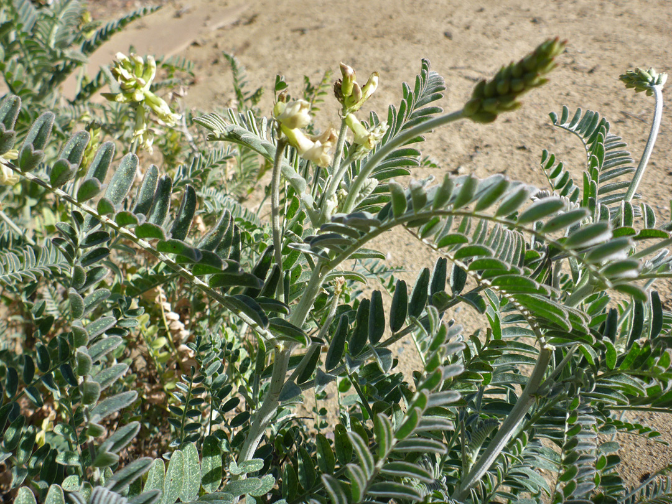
**What distance is the green leaflet at x=35, y=142 from the camera at?**
19.8 cm.

**Work out how far the thick green stem at x=279, y=370 is from the curved leaf stalk at x=460, y=212.**
8.9 cm.

**What depth would a depth sensor at the camera report for the thick green stem at x=279, y=370?**
21.2 cm.

**From this vantage point, how far off is the curved leaf stalk at x=460, y=212?**
15.9 cm.

**Which object lies further away from the lens, the cream flower cluster at x=140, y=94 or the leaf stem at x=277, y=210?**
The cream flower cluster.

**I'd like the distance from the camera to the surface at x=574, y=428.**
20.6 cm.

**how far the leaf stem at x=277, y=210 from the cream flower cluster at x=140, y=94**
8.8 cm.

**How much farther from the viewer is the surface at x=430, y=84 than the surface at x=158, y=212?**
4.1 cm.

